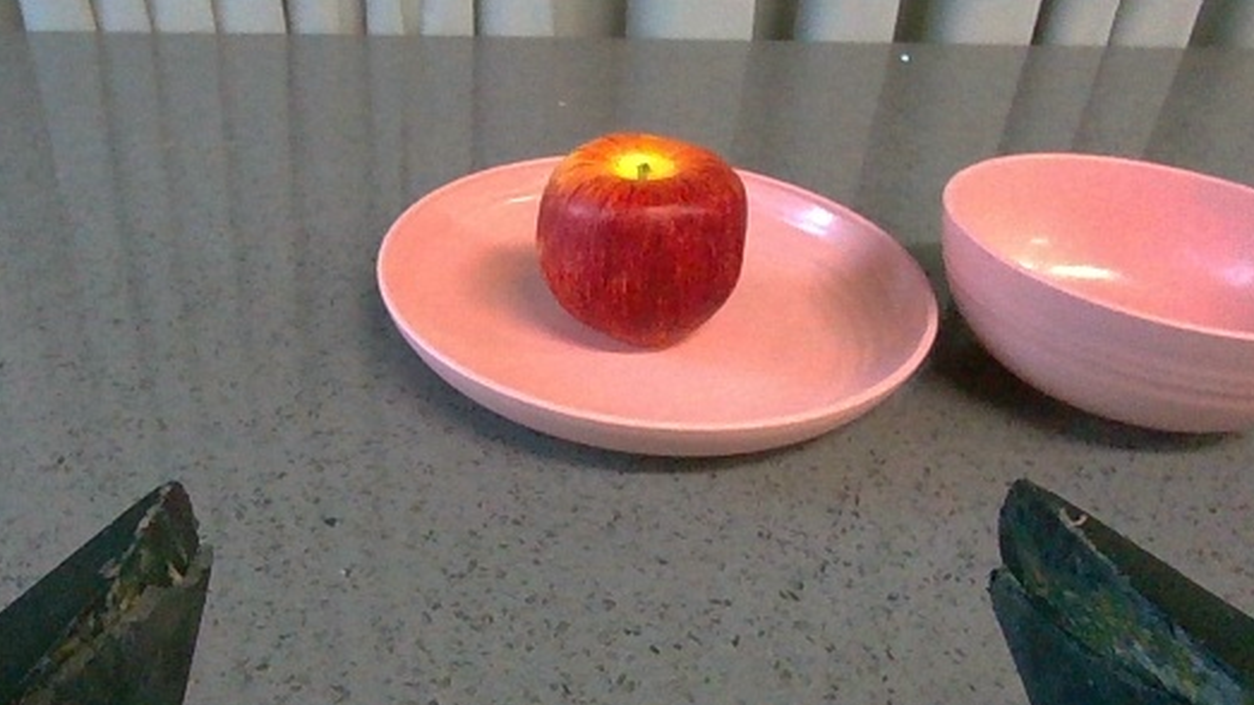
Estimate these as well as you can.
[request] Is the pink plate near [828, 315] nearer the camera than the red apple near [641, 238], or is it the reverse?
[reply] red apple
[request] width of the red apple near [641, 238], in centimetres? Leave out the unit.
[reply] 6.7
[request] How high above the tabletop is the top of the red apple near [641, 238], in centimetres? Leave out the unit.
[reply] 6.8
